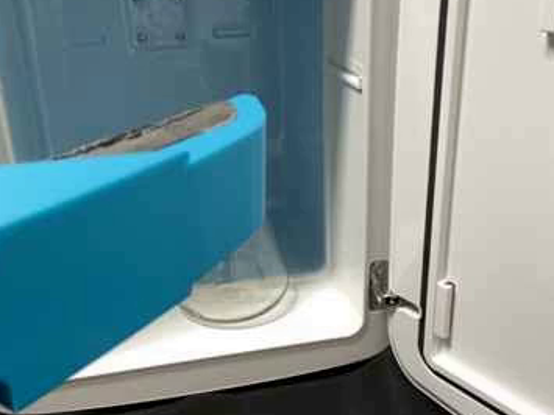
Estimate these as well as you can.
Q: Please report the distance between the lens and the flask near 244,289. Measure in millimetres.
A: 477 mm.
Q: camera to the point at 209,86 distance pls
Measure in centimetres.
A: 55.1 cm.
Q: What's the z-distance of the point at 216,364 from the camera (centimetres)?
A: 42.1 cm.
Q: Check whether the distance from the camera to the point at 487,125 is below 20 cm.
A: No.
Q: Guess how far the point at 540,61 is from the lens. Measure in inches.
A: 11.6 in.
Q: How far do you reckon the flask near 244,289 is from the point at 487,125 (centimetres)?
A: 21.8 cm.
